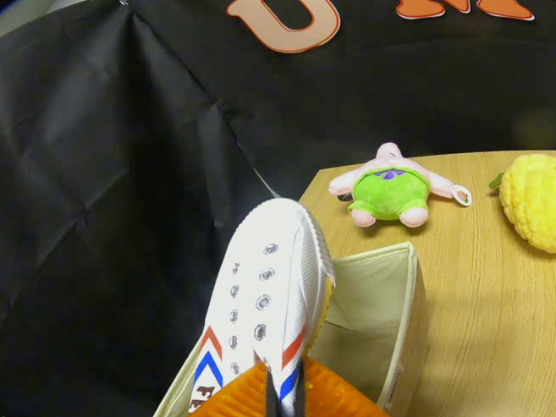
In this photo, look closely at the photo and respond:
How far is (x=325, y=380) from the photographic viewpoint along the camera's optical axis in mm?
98

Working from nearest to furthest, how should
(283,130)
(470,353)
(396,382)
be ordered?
(396,382) → (470,353) → (283,130)

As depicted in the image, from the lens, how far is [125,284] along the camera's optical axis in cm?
67.3

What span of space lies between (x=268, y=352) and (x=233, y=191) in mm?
918

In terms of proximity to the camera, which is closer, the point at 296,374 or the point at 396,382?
the point at 296,374

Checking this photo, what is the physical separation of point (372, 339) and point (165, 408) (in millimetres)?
260

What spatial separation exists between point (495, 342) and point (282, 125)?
884 millimetres

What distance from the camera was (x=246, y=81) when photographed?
0.835 m

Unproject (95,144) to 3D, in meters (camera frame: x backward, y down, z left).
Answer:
(-0.663, -0.235, 0.527)

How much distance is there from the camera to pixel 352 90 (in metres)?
0.691

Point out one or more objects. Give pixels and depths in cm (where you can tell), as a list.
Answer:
- pink-and-green plush toy (390, 188): 41.2 cm
- yellow plush ball (551, 202)
- open beige storage box (388, 326): 29.4 cm
- white canvas shoe (263, 293)

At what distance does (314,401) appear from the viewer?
82 millimetres

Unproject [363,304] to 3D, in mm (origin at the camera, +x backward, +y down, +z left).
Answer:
(-281, 120, -96)

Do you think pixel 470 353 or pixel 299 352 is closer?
pixel 299 352

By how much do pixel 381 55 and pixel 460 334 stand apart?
702 mm

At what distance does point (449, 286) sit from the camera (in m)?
0.314

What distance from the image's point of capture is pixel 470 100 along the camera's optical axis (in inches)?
19.70

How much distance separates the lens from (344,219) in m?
0.546
